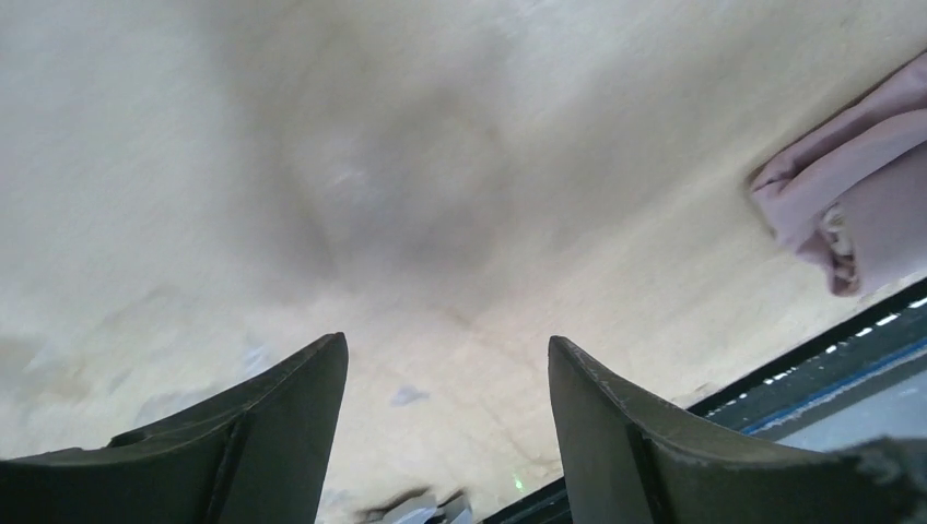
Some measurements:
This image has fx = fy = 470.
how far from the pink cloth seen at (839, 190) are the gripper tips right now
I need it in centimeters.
15.5
